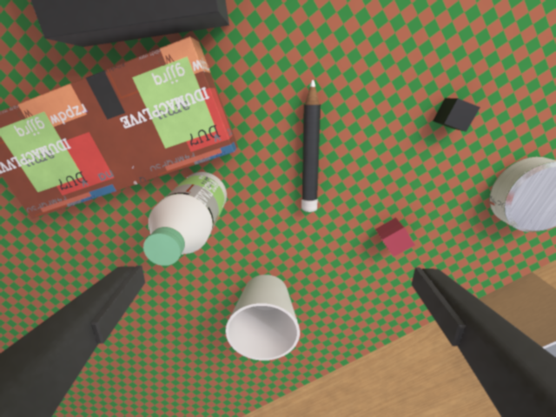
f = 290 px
how far away is the marker located at (311, 149) from the camera in this shot

12.9 inches

Let me know the depth of the box located at (114, 129).

12.1 inches

Between the cube located at (394, 236) and the can located at (526, 195), how far is it?

5.8 inches

Now determine: the cube located at (394, 236) or the cup located at (263, 322), which is farther from the camera?

The cup

What's the distance to the can located at (526, 195) from the camera position?

12.9 inches

For the log: distance between the bottle located at (184, 218) and the block located at (456, 114)?

11.5 inches

Which is the more faraway one, the block located at (456, 114) or the spot at (372, 380)?

The spot at (372, 380)

Does the bottle located at (184, 218) or the spot at (442, 136) sit farther from the camera?

The spot at (442, 136)

